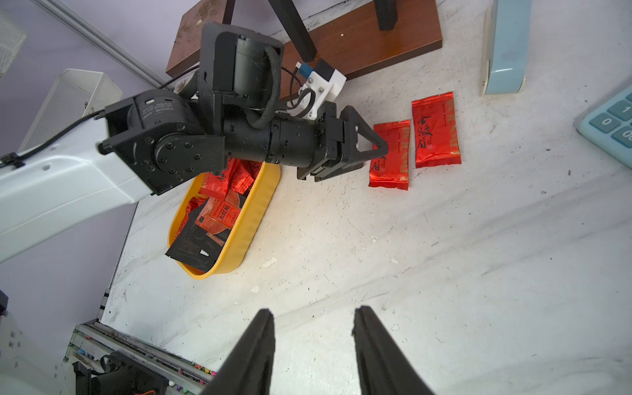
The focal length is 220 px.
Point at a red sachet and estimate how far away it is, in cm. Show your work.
Pixel: (437, 151)
Endpoints: (431, 96), (438, 165)
Span in the image = sqrt((438 - 431)**2 + (165 - 96)**2) = 69 px
True span ~ 10.3 cm
Depth = focal length * true span / span in the image = 220 * 10.3 / 69 = 32.8 cm
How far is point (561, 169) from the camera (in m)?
0.247
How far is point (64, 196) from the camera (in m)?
0.167
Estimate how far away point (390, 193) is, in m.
0.325
